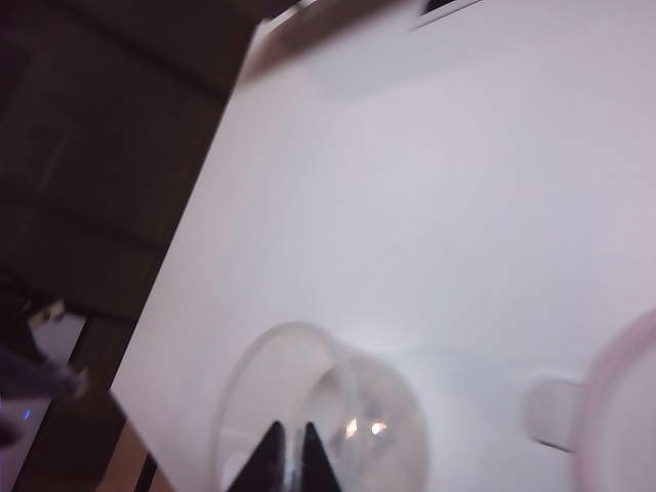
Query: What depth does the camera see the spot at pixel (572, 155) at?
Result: 0.287 metres
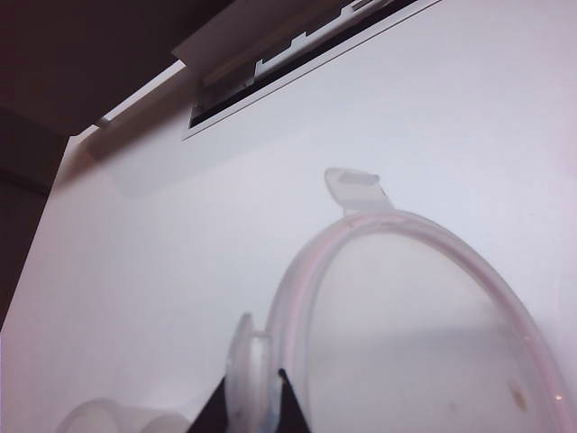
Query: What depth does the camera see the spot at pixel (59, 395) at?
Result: 0.550 metres
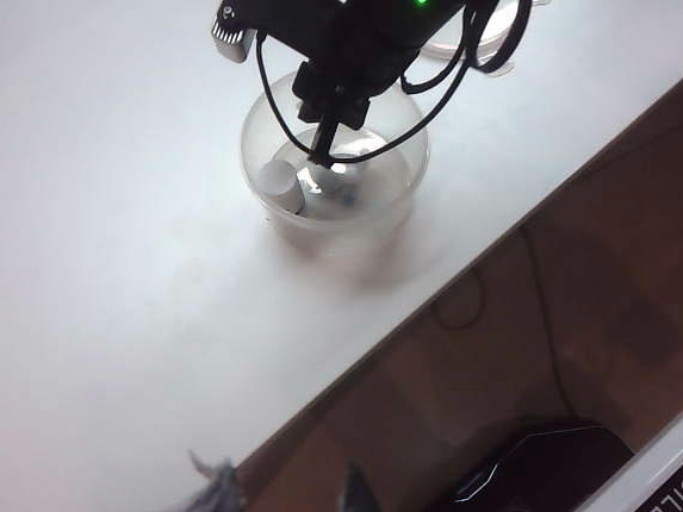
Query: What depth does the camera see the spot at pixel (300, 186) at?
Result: 0.506 metres
